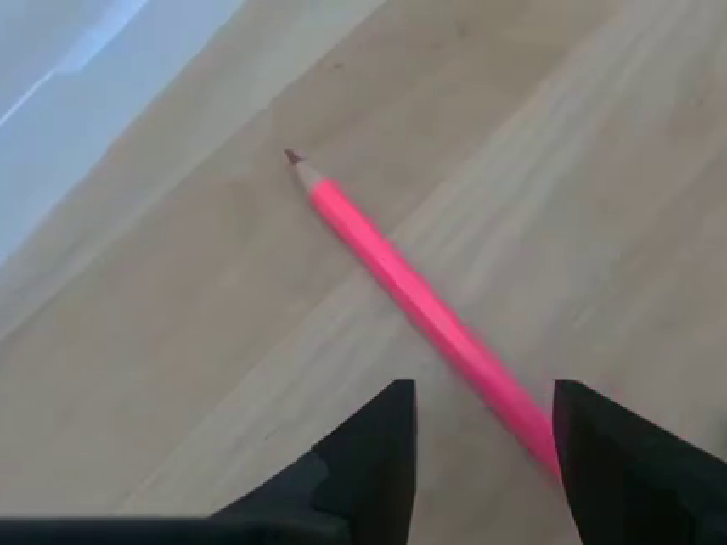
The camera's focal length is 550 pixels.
Query: Determine if the pink pencil at <398, 270> is positioned left of the end effector. Return a boolean.
Result: True
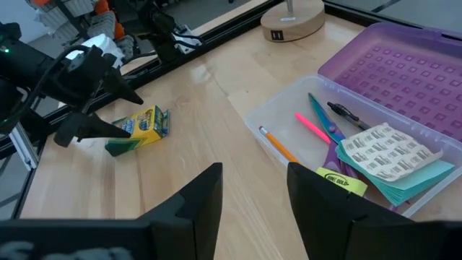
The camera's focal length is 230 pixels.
Query: Determine if the purple lid at <404, 65> is positioned left of the end effector. Return a boolean.
Result: False
